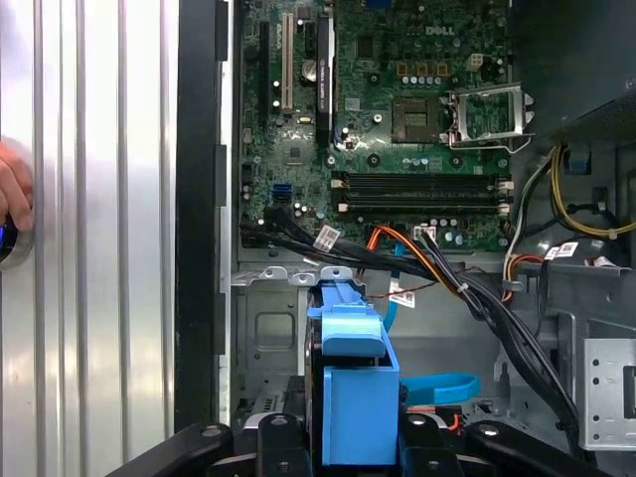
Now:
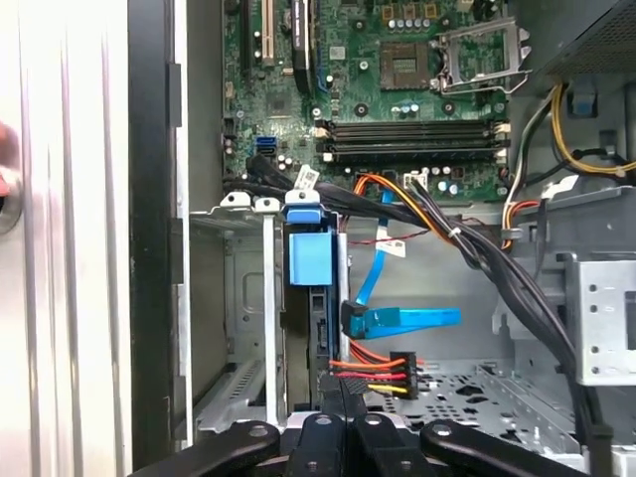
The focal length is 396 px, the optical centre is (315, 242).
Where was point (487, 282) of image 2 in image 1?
[486, 325]
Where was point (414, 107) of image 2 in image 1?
[424, 160]
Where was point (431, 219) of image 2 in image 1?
[441, 273]
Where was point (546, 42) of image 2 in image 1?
[549, 110]
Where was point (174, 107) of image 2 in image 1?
[219, 188]
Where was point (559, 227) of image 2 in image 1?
[559, 286]
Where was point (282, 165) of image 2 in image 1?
[298, 212]
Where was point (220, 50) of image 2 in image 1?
[239, 96]
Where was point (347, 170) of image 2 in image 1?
[360, 219]
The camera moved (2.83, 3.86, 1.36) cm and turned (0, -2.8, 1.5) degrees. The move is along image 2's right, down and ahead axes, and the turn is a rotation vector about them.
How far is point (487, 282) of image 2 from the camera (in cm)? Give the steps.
Match in image 1: (486, 325)
Lens distortion: small
Corrected for the turn = (486, 325) rotated by (0, 2.8, -1.5) degrees = (512, 322)
Shift in y = 322 - 282 = 40 px
Pixels from centre = 322 - 242 = 80 px
Depth = (focal length * move down - pixels from centre * move ahead) / shift = (396 * 3.86 - 80 * 1.36) / 40 = (1528.56 - 108.8) / 40 = 1419.76 / 40 = 35.5 cm
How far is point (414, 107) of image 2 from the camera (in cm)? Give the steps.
Match in image 1: (424, 160)
Lens distortion: small
Corrected for the turn = (424, 160) rotated by (0, 2.8, -1.5) degrees = (443, 156)
Shift in y = 156 - 107 = 49 px
Pixels from centre = 156 - 242 = -86 px
Depth = (focal length * move down - pixels from centre * move ahead) / shift = (396 * 3.86 - (-86) * 1.36) / 49 = (1528.56 - (-116.96)) / 49 = 1645.52 / 49 = 33.6 cm
